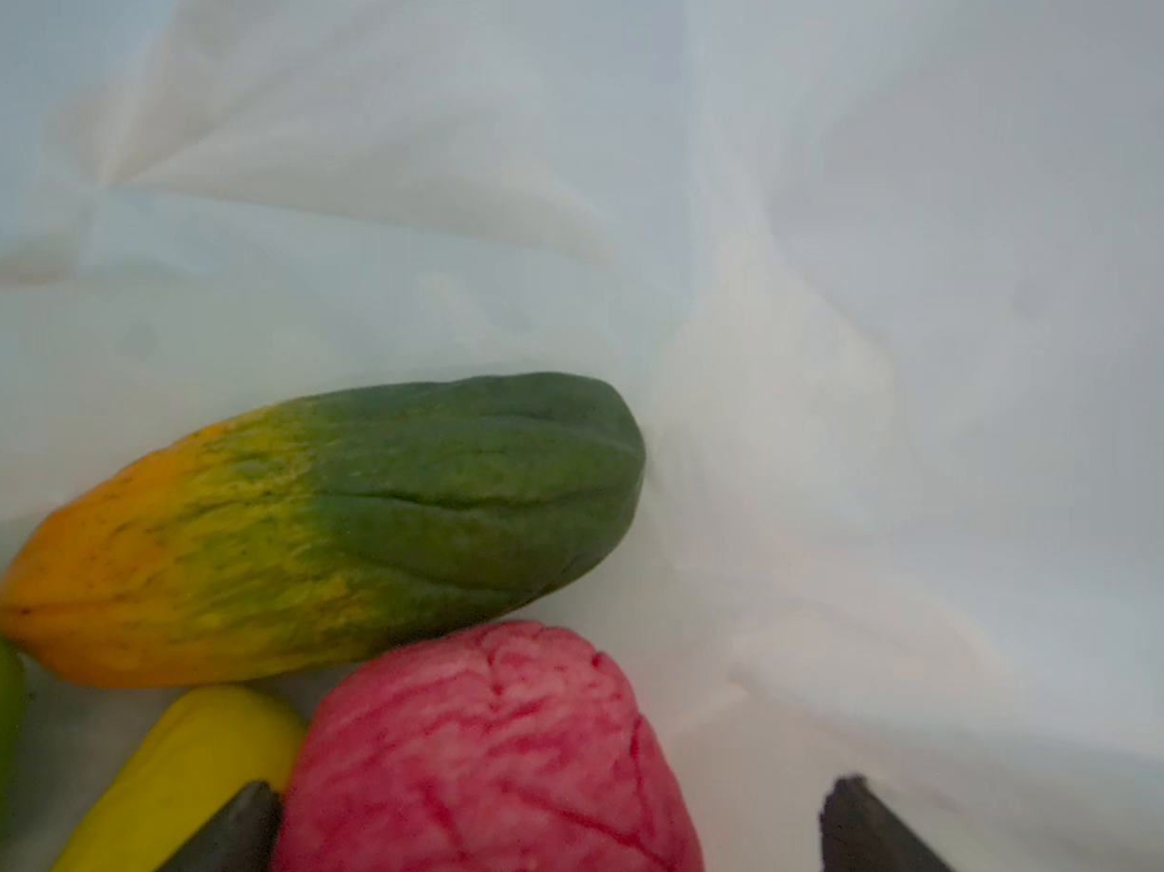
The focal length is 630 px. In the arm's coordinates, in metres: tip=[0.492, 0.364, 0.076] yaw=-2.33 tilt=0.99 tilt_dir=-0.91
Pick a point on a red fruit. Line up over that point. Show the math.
Red fruit: at (476, 863)
Spot straight below the gripper: (540, 811)
Error right in the image ≈ -0.011 m
Error up in the image ≈ -0.006 m
Image right, in the arm's axes = (cos(yaw), sin(yaw)) = (cos(-2.33), sin(-2.33)) = (-0.688, -0.725)
Image up, in the arm's axes = (-sin(yaw), cos(yaw)) = (0.725, -0.688)
Move = error right * image right + error up * image up = -0.011 * (-0.688, -0.725) + (-0.006) * (0.725, -0.688) = (0.003, 0.012) m
New position = tip + move = (0.492, 0.364) + (0.003, 0.012) = (0.495, 0.376) m
Distance to move = sqrt(0.003^2 + 0.012^2) = 0.012 m
Lined up before moving (within 0.02 m)? 0.012 < 0.02, so yes
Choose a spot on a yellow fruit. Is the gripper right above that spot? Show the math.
Yellow fruit: at (182, 766)
Spot straight below the gripper: (540, 811)
Error right in the image ≈ -0.057 m
Error up in the image ≈ 0.006 m
Image right, in the arm's axes = (cos(yaw), sin(yaw)) = (cos(-2.33), sin(-2.33)) = (-0.688, -0.725)
Image up, in the arm's axes = (-sin(yaw), cos(yaw)) = (0.725, -0.688)
Move = error right * image right + error up * image up = -0.057 * (-0.688, -0.725) + 0.006 * (0.725, -0.688) = (0.044, 0.037) m
New position = tip + move = (0.492, 0.364) + (0.044, 0.037) = (0.536, 0.401) m
Distance to move = sqrt(0.044^2 + 0.037^2) = 0.057 m
Lined up (within 0.02 m)? 0.057 >= 0.02, so no
